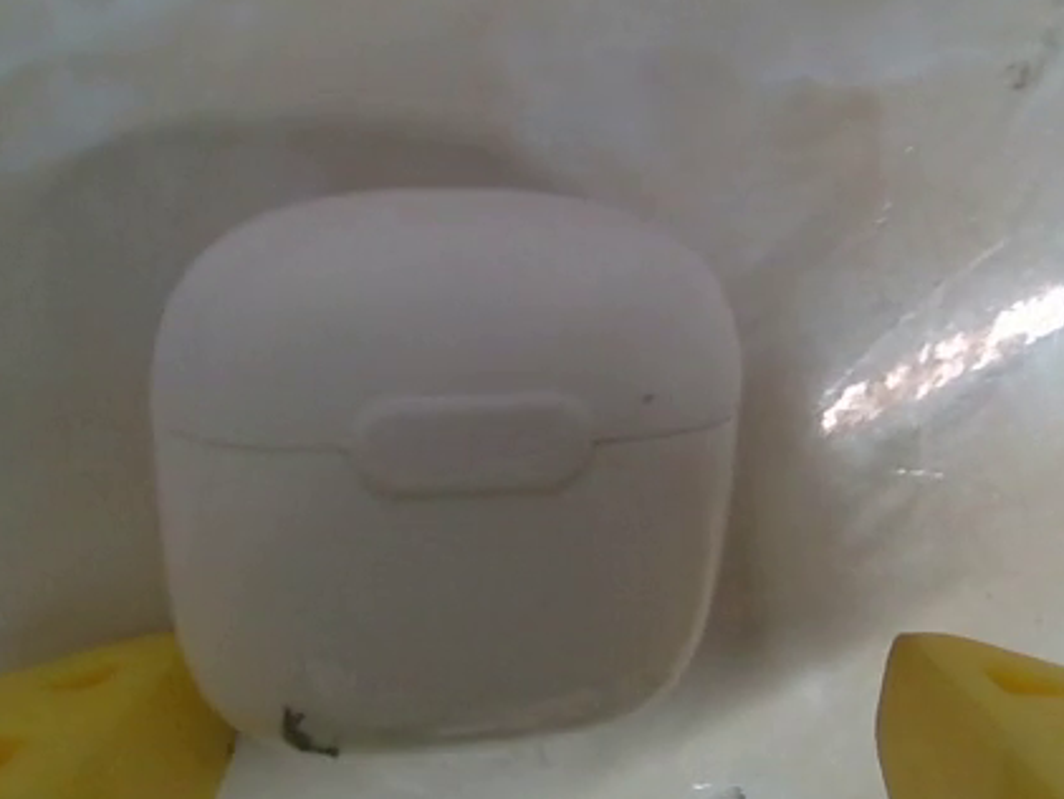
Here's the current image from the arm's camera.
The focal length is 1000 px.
Question: Estimate the true distance between the lid at (347, 309) and the white charging case at (443, 408). (Unit: mm)
Answer: Approximately 10 mm.

Question: distance from camera to the white charging case at (443, 408)? (Unit: mm)
Answer: Somewhere near 70 mm.

Question: Please tell me how long the lid at (347, 309) is. (Unit: mm)
Answer: Around 44 mm long.

